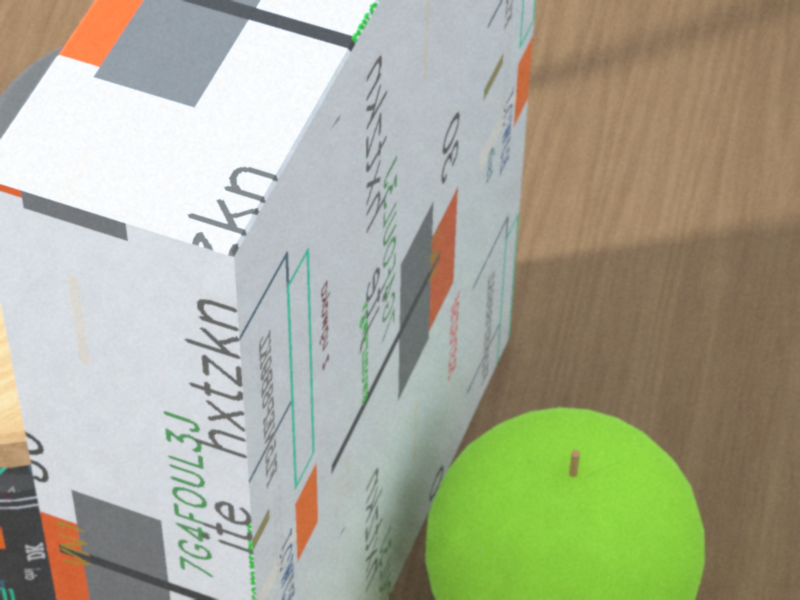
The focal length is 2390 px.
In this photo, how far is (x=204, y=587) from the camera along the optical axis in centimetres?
59.2

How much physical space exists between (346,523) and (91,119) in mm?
188

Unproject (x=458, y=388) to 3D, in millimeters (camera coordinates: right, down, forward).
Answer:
(18, 28, 753)

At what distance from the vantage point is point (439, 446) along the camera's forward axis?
751 millimetres

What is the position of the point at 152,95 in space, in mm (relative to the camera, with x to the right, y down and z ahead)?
(-53, -44, 511)

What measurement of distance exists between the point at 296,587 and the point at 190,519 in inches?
2.46

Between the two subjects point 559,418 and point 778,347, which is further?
point 778,347

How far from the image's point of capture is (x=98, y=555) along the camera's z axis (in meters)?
0.601

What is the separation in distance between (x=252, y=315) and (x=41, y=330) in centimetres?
5.4

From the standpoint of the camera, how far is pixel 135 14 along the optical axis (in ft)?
1.728

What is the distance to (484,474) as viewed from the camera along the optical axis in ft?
2.270

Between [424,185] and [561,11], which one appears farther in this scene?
[561,11]

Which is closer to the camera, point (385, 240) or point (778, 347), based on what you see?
point (385, 240)

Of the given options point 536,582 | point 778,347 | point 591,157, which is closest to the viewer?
point 536,582

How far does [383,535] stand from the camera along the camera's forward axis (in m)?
0.710

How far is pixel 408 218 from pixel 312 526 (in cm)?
8.4

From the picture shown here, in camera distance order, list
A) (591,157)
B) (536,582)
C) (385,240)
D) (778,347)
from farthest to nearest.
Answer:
(591,157) > (778,347) > (536,582) > (385,240)

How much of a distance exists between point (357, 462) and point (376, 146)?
0.115 m

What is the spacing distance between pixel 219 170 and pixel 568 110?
15.57 inches

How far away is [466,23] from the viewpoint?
24.25 inches

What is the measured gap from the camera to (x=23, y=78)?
861 mm

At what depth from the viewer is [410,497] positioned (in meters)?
0.732

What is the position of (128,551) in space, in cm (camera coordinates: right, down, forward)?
(-6.7, 6.2, 59.3)
